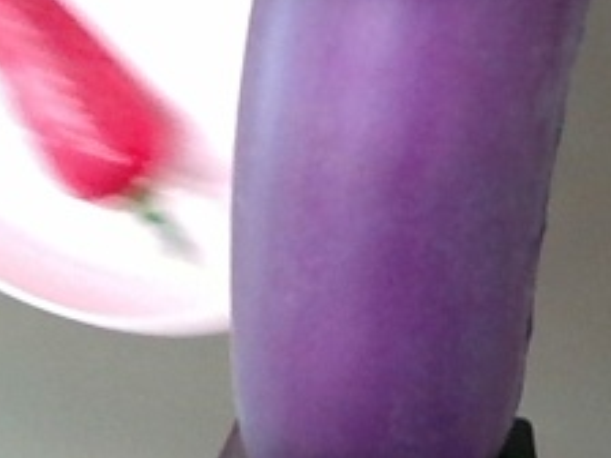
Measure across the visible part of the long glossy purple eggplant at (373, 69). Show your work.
Actual size ≈ 3.5 cm
Edges: (250, 44), (563, 108)
Size in pixels = √((563 − 250)² + (108 − 44)²) = 319 px
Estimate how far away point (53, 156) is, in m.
0.32
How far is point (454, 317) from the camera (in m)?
0.12
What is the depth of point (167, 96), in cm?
30.3
